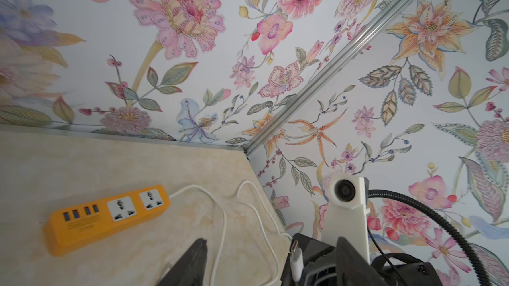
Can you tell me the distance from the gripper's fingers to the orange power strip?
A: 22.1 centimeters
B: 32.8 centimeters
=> B
